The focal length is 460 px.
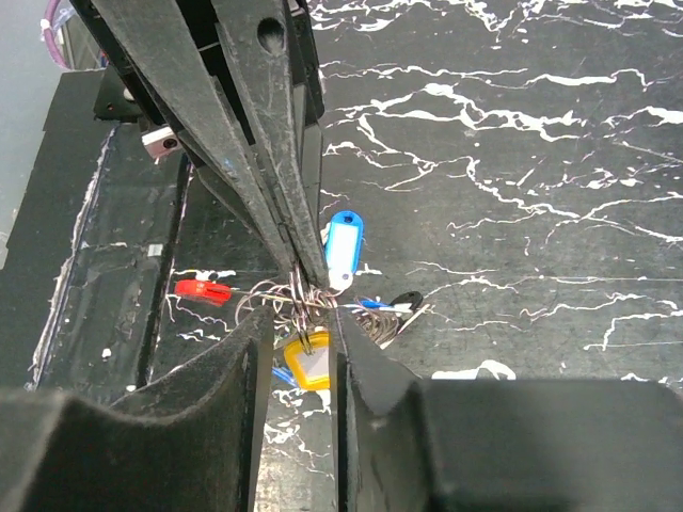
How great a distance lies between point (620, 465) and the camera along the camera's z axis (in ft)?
0.101

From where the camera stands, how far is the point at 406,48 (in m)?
0.378

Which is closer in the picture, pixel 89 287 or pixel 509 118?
pixel 89 287

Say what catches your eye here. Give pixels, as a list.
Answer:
- keyring (204, 288)

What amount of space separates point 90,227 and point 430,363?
0.831 feet

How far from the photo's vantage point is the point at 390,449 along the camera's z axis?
1.85 inches

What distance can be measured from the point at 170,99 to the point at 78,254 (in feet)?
0.758

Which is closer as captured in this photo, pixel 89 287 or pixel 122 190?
pixel 89 287

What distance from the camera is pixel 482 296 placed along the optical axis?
28.6 cm

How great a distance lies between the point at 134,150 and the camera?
353 millimetres

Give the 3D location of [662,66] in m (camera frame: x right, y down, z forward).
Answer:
(0.240, -0.142, 0.354)

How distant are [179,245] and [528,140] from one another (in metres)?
0.256

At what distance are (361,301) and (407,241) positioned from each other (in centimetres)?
5.1

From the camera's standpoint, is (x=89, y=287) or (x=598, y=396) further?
(x=89, y=287)

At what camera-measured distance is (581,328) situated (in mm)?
274

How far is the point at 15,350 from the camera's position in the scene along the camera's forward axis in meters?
0.287

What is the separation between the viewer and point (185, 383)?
0.267 ft

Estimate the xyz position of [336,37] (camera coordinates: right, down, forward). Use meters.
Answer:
(-0.004, -0.183, 0.389)
